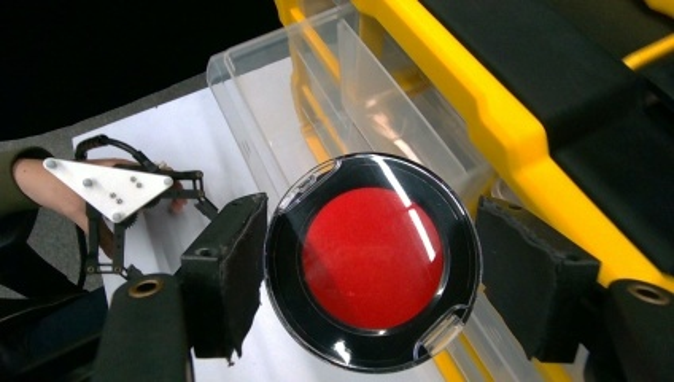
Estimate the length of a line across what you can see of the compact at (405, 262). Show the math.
Real span ≈ 5.1 cm
Edges: (266, 262), (480, 262)
Span in the image = 480 - 266 = 214 px
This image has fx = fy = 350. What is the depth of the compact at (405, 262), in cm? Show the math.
Distance = focal length * real span / span in the image = 350 * 5.1 / 214 = 8.3 cm
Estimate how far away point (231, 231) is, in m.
0.074
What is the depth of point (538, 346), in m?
0.069
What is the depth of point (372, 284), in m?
0.082
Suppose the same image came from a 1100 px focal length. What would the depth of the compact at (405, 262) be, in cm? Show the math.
Distance = focal length * real span / span in the image = 1100 * 5.1 / 214 = 26.2 cm
